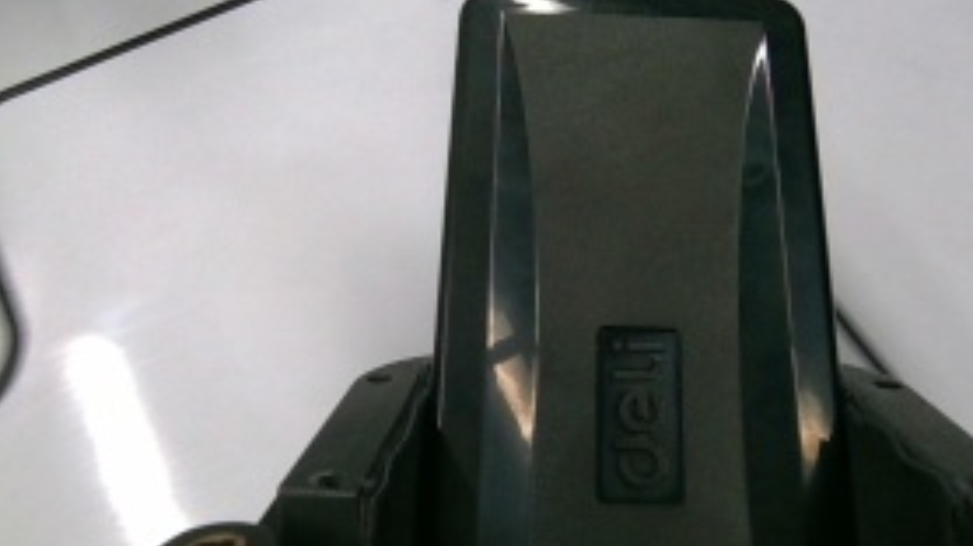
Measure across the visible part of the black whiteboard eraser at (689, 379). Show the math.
Real size: about 4.1 cm
Endpoints: (439, 379), (834, 379)
Size in the image = 834 - 439 = 395 px
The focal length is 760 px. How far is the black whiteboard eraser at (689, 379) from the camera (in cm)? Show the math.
Depth = focal length * real size / size in the image = 760 * 4.1 / 395 = 7.9 cm
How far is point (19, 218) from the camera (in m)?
0.181
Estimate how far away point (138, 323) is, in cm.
17.1
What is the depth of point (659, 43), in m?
0.090
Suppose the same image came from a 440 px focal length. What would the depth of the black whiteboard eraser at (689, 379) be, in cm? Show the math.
Depth = focal length * real size / size in the image = 440 * 4.1 / 395 = 4.6 cm
